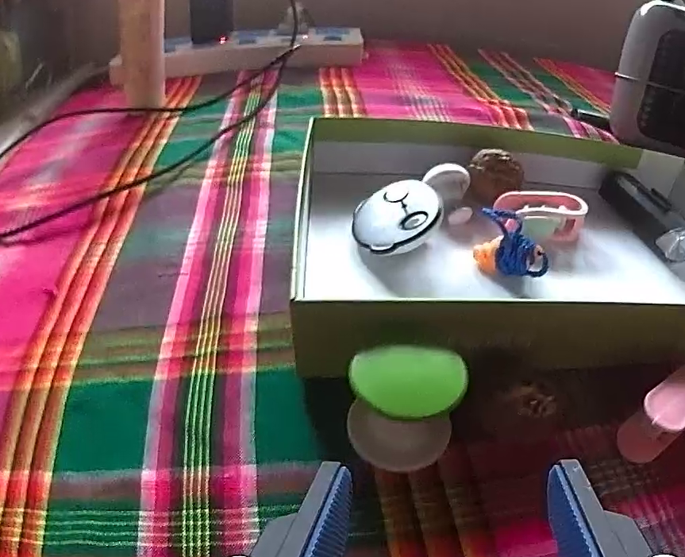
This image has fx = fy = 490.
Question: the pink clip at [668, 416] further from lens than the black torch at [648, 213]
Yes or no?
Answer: no

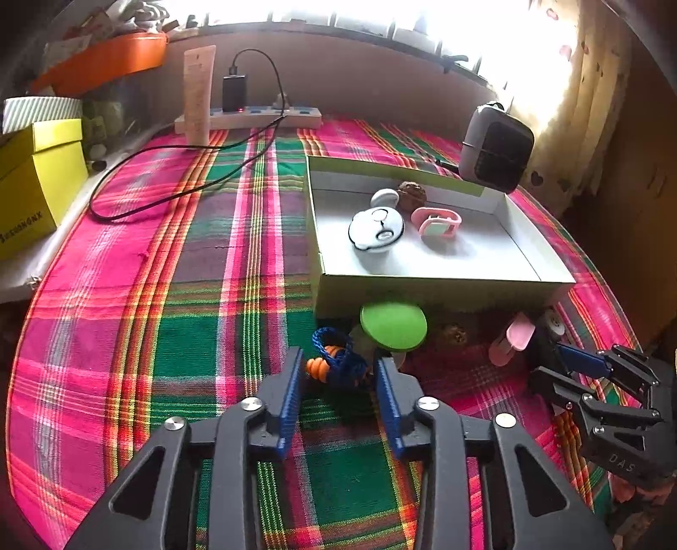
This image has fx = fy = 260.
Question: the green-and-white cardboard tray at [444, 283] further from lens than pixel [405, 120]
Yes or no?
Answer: no

